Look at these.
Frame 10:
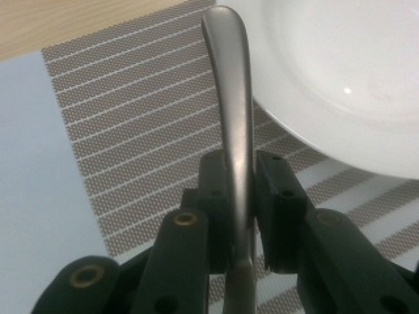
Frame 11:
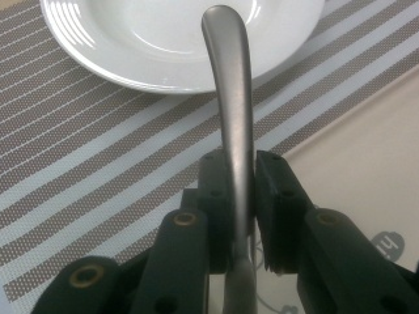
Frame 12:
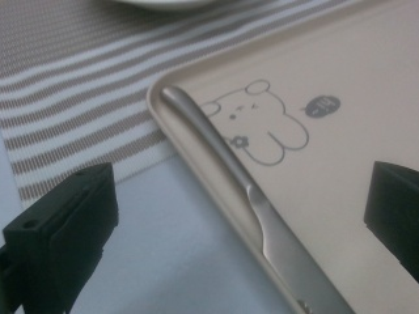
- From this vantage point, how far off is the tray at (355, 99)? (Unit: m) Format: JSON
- {"estimate_m": 0.217}
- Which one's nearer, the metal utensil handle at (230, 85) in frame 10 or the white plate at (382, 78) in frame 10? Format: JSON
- {"estimate": "metal utensil handle"}
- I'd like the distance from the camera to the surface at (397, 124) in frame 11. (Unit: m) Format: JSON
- {"estimate_m": 0.204}
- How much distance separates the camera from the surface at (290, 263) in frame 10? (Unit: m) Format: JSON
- {"estimate_m": 0.075}
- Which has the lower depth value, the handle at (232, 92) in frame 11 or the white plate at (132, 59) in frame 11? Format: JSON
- {"estimate": "handle"}
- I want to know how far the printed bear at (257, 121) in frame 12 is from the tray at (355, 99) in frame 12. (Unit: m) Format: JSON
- {"estimate_m": 0.082}
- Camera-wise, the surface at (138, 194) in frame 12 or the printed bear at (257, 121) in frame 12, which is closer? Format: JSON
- {"estimate": "surface at (138, 194) in frame 12"}
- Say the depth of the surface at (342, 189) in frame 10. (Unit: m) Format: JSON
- {"estimate_m": 0.172}
